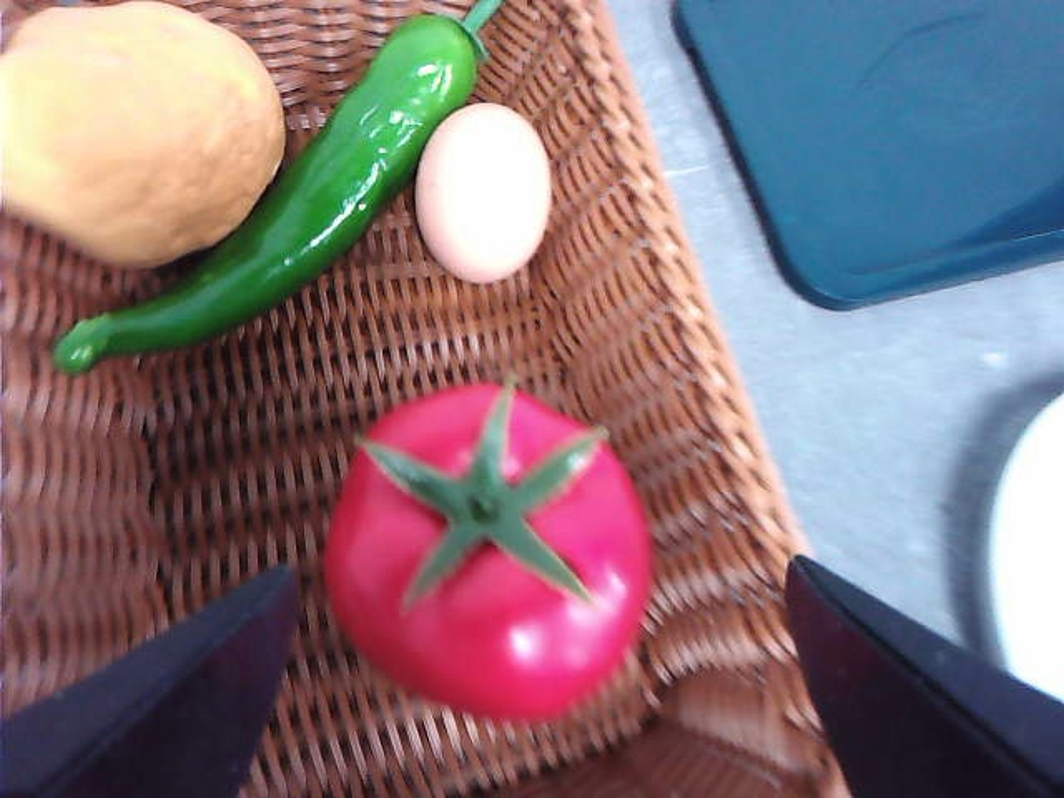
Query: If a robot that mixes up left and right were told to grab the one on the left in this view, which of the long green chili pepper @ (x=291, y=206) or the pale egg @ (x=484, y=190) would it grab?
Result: The pale egg
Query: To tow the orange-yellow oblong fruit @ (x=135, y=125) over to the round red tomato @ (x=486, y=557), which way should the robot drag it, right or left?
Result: Right
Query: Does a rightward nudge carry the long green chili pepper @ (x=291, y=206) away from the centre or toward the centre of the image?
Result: Toward the centre
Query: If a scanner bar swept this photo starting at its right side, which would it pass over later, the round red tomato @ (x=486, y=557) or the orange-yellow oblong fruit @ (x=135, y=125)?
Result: The orange-yellow oblong fruit
